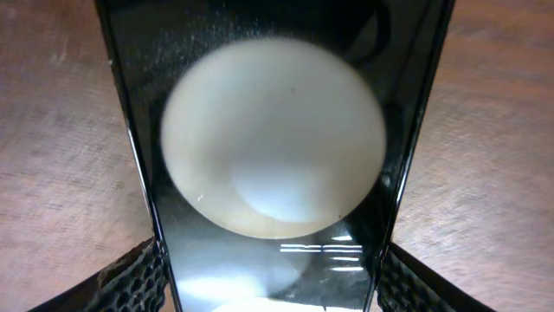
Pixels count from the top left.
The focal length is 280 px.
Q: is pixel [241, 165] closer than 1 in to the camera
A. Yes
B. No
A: B.
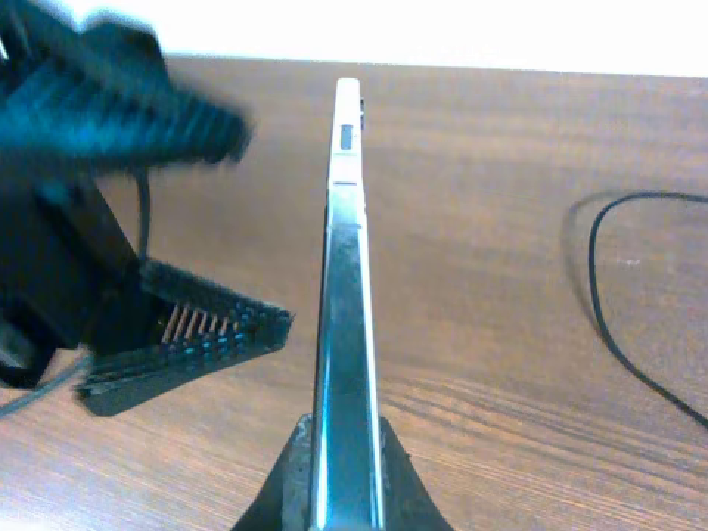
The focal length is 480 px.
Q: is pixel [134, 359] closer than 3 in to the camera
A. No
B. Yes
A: A.
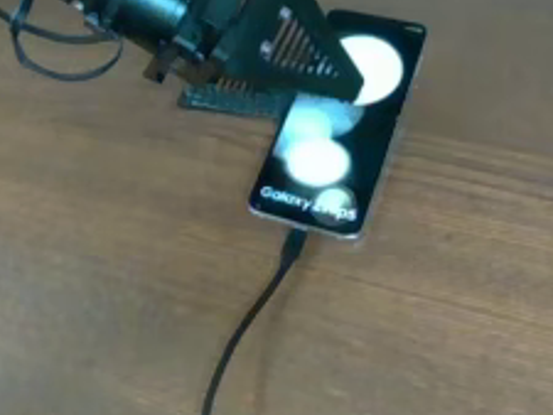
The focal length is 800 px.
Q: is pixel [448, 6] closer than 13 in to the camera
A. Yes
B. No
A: B.
